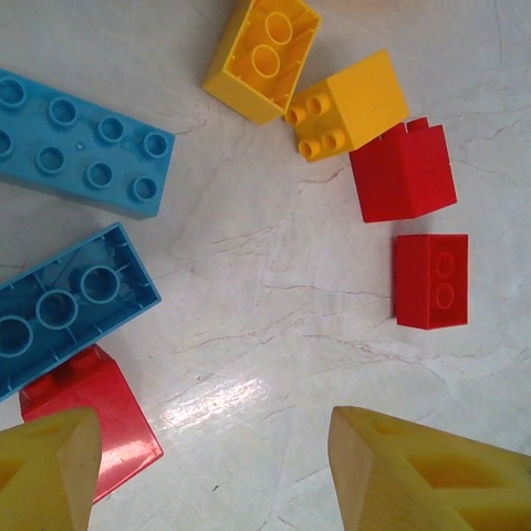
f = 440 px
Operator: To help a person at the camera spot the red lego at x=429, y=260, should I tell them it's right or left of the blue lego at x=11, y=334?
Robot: Right
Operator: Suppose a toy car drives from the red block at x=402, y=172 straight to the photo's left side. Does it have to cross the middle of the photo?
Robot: Yes
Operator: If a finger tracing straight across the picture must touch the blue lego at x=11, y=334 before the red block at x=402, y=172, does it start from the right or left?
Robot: Left
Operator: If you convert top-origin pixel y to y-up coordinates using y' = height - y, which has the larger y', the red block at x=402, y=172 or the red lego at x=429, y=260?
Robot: The red block
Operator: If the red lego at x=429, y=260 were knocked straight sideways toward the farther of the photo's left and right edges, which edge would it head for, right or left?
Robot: Left
